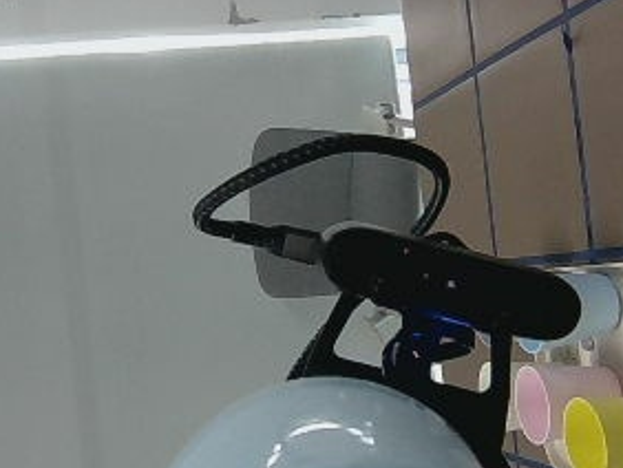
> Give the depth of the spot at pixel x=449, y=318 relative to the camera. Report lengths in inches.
13 inches.
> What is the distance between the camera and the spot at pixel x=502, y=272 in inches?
13 inches.
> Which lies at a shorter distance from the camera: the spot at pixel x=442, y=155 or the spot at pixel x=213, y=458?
The spot at pixel x=213, y=458.
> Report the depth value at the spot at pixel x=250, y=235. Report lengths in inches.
15 inches.
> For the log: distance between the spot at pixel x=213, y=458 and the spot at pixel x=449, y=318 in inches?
7 inches.
